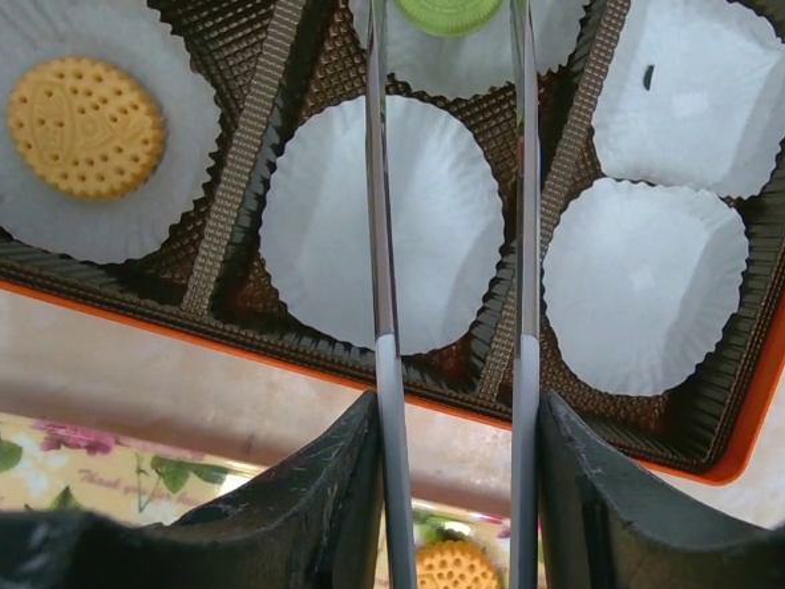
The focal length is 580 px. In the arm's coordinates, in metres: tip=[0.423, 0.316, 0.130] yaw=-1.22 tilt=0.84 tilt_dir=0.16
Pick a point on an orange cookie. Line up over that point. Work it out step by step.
Orange cookie: pixel (83, 112)
Spot straight below the gripper: (427, 367)
Error right in the image ≈ -0.122 m
Error up in the image ≈ 0.092 m
Image right, in the arm's axes = (cos(yaw), sin(yaw)) = (cos(-1.22), sin(-1.22)) = (0.344, -0.939)
Image up, in the arm's axes = (-sin(yaw), cos(yaw)) = (0.939, 0.344)
Move = error right × image right + error up × image up = -0.122 × (0.344, -0.939) + 0.092 × (0.939, 0.344) = (0.044, 0.146) m
Goal = tip + move = (0.423, 0.316) + (0.044, 0.146) = (0.467, 0.462) m
Length of the move = √(0.044² + 0.146²) = 0.152 m
Lined up already (within 0.02 m)? 0.152 ≥ 0.02, so no
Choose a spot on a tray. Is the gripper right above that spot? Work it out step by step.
Tray: pixel (274, 47)
Spot straight below the gripper: (427, 367)
Error right in the image ≈ -0.053 m
Error up in the image ≈ 0.108 m
Image right, in the arm's axes = (cos(yaw), sin(yaw)) = (cos(-1.22), sin(-1.22)) = (0.344, -0.939)
Image up, in the arm's axes = (-sin(yaw), cos(yaw)) = (0.939, 0.344)
Move = error right × image right + error up × image up = -0.053 × (0.344, -0.939) + 0.108 × (0.939, 0.344) = (0.083, 0.087) m
Goal = tip + move = (0.423, 0.316) + (0.083, 0.087) = (0.506, 0.403) m
Length of the move = √(0.083² + 0.087²) = 0.120 m
Lined up (within 0.02 m)? 0.120 ≥ 0.02, so no
